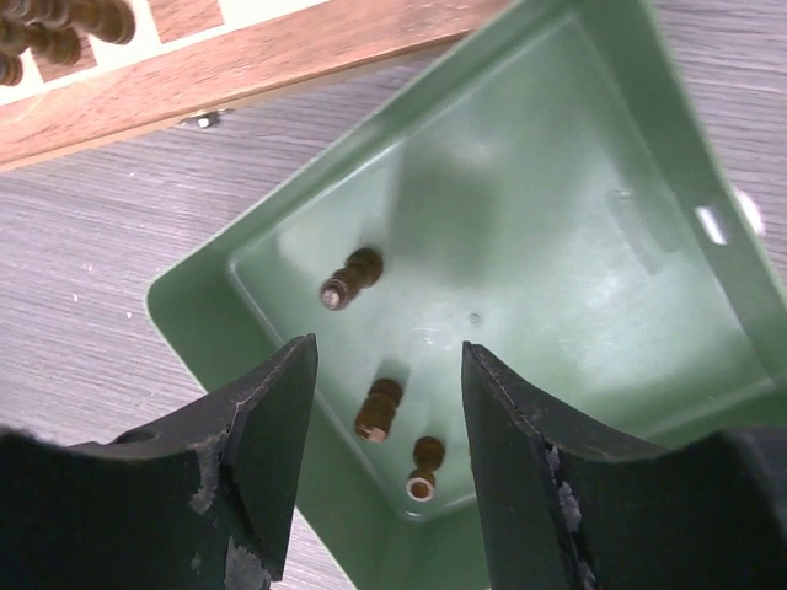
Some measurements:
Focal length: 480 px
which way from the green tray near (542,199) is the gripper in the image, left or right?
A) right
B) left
B
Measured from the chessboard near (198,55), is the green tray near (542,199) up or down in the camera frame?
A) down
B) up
A
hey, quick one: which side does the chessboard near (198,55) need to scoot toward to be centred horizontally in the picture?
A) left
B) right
B
